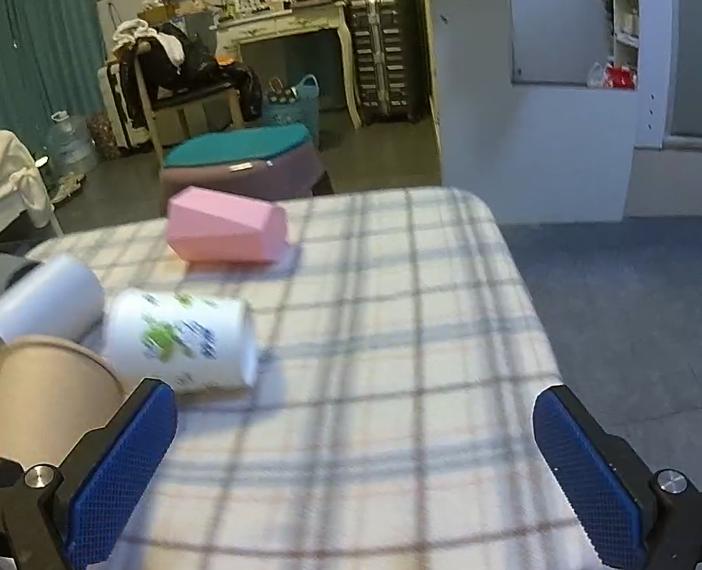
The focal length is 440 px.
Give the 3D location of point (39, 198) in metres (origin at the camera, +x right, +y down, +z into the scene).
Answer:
(-1.297, -0.338, 1.473)

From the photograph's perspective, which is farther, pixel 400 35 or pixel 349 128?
pixel 349 128

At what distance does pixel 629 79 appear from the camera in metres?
1.008

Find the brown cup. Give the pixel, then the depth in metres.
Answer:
(51, 394), 0.186 metres

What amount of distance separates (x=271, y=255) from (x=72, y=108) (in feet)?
11.840

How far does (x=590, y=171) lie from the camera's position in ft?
3.810

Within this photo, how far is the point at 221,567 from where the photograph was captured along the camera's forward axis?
0.174 metres

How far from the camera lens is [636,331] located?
0.885 meters

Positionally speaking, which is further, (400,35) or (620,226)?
(400,35)

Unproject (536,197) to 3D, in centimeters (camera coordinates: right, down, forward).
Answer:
(56.6, -26.3, 124.1)

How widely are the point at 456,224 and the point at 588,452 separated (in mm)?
329

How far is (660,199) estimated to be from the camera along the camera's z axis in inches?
46.80

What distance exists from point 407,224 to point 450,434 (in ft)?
0.737

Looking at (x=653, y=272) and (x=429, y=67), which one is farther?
(x=429, y=67)

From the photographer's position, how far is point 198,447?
23.4 centimetres

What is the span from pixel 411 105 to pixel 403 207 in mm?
2010

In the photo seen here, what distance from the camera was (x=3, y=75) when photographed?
241.2cm

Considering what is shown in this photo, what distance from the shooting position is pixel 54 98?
110.86 inches
